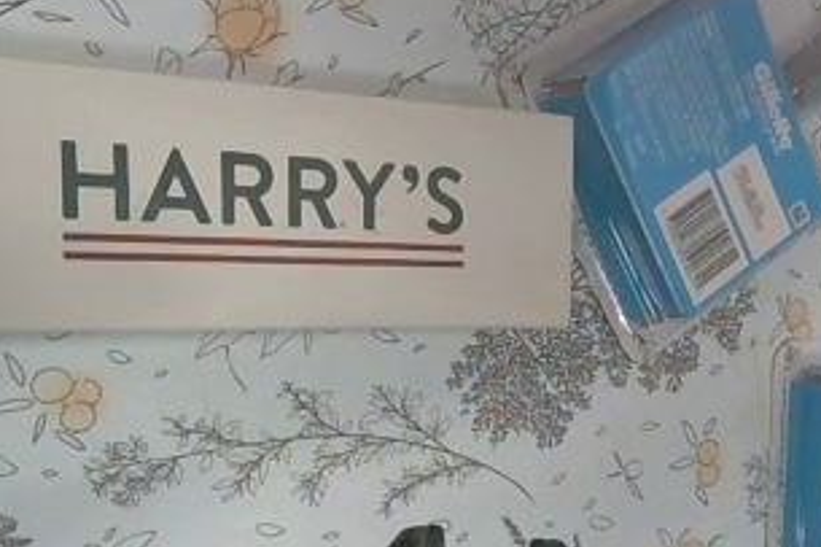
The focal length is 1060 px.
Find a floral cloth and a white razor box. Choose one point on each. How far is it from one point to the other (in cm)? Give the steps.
Floral cloth: pixel (57, 529), depth ≈ 26.2 cm
White razor box: pixel (25, 198), depth ≈ 21.6 cm
Difference in the image plane ≈ 7.3 cm
Depth difference = 26.2 - 21.6 = 4.6 cm
Distance = √(difference in the image plane² + depth difference²) = √(7.3² + 4.6²) = 8.6 cm
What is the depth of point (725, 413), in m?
0.365
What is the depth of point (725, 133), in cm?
32.1
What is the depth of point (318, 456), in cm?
29.4
